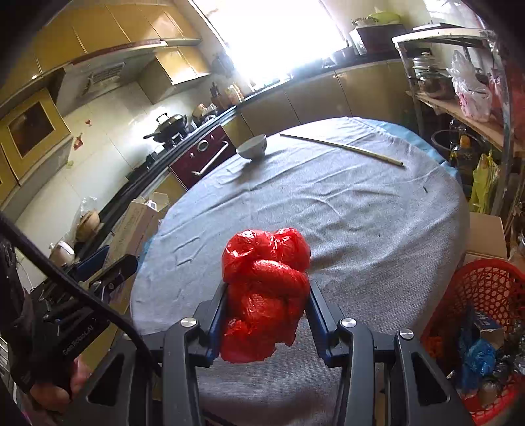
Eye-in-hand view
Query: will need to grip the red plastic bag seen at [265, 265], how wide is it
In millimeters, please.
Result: Around 42 millimeters
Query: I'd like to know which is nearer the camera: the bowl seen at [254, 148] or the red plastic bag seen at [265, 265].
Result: The red plastic bag
